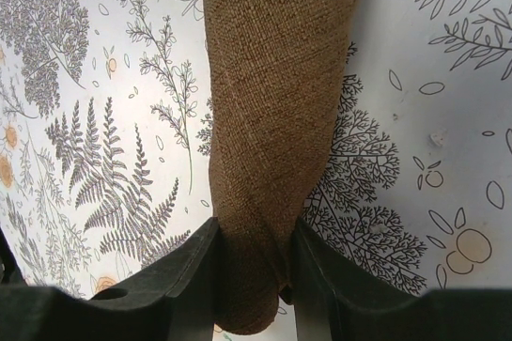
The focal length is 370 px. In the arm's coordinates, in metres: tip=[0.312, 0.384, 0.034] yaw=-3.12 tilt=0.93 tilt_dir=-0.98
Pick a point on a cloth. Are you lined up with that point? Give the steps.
Cloth: pixel (281, 5)
Going straight down, the gripper lands at: (277, 217)
Offset right in the image ≈ 0.028 m
Offset up in the image ≈ 0.072 m
Image right, in the arm's axes = (cos(yaw), sin(yaw)) = (cos(-3.12), sin(-3.12)) = (-1.000, -0.022)
Image up, in the arm's axes = (-sin(yaw), cos(yaw)) = (0.022, -1.000)
Move = offset right * image right + offset up * image up = 0.028 * (-1.000, -0.022) + 0.072 * (0.022, -1.000) = (-0.026, -0.073) m
New position = tip + move = (0.312, 0.384) + (-0.026, -0.073) = (0.286, 0.311) m
Length of the move = sqrt((-0.026)^2 + (-0.073)^2) = 0.077 m
Lined up (within 0.02 m)? 0.077 >= 0.02, so no
